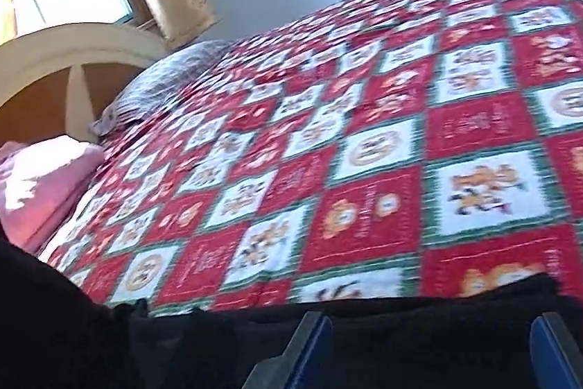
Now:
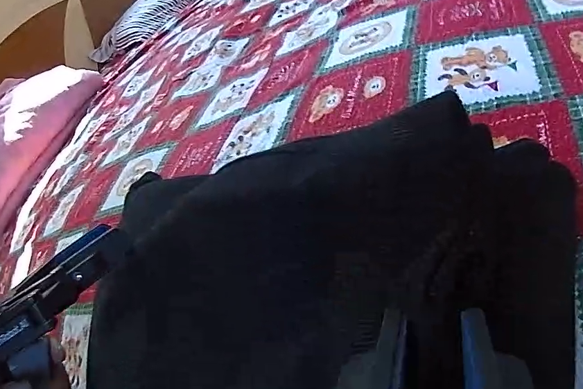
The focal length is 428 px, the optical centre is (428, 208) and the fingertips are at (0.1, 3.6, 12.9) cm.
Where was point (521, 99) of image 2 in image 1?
[531, 223]
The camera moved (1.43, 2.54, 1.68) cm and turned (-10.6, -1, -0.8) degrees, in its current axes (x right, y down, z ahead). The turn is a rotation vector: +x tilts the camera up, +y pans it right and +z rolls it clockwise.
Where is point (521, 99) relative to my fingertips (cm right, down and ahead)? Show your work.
Match in image 1: (531, 223)
Lens distortion: too large to triangulate
Depth ≈ 23.8 cm
Right of the camera ≈ 5.4 cm
Down from the camera ≈ -6.3 cm
From the fingertips = (right, down, depth) - fingertips = (5.4, -6.3, 23.8) - (0.1, 3.6, 12.9) = (5.3, -9.9, 10.9) cm
Would closing now pinch that exact spot? no
